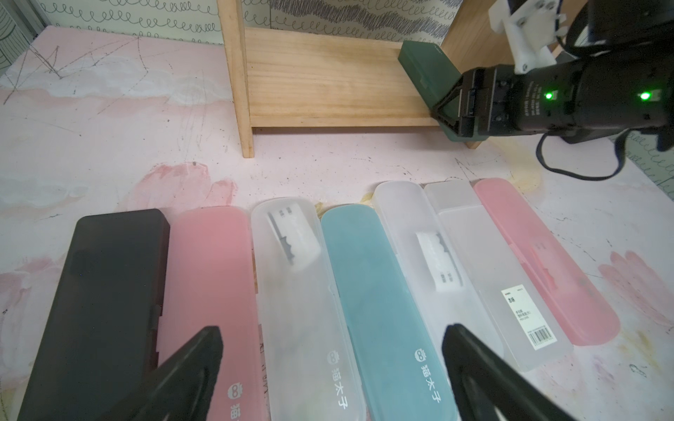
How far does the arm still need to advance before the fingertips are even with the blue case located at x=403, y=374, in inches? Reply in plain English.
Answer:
2.4 inches from the fingertips.
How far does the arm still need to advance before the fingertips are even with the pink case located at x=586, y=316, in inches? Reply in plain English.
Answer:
5.1 inches from the fingertips.
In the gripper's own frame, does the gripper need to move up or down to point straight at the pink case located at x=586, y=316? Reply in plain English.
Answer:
You'd move down.
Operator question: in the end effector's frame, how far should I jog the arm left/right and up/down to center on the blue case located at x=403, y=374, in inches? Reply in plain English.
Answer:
It's 2.5 inches right and 5.2 inches down in the gripper's frame.
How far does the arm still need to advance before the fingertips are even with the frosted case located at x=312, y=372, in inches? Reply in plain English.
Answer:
2.1 inches from the fingertips.
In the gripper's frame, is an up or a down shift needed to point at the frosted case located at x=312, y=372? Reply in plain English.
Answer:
The gripper should go down.
